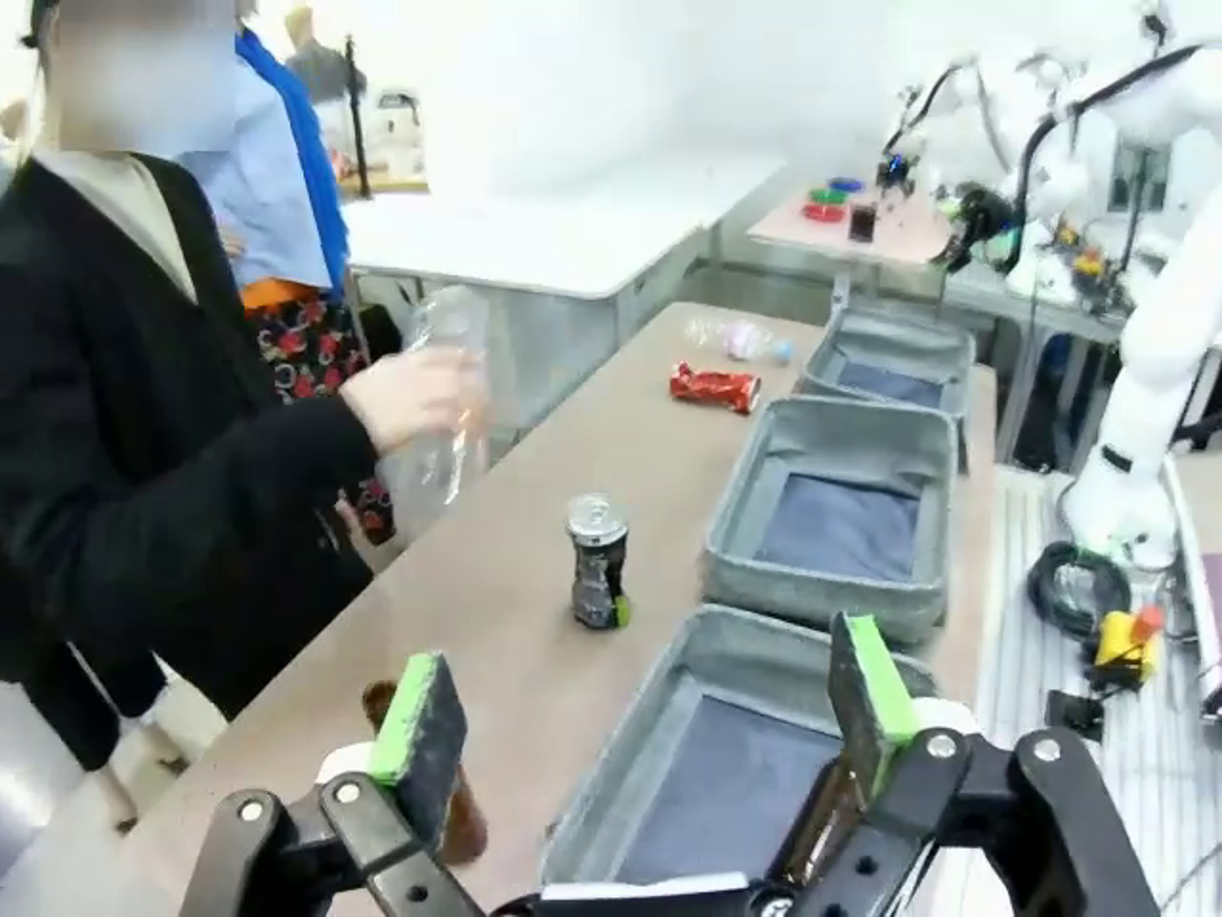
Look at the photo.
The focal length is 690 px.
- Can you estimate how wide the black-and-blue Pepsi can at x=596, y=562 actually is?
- 4 cm wide.
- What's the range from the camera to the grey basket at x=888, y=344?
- About 102 cm from the camera.
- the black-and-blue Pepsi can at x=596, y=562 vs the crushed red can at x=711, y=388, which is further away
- The crushed red can is deeper.
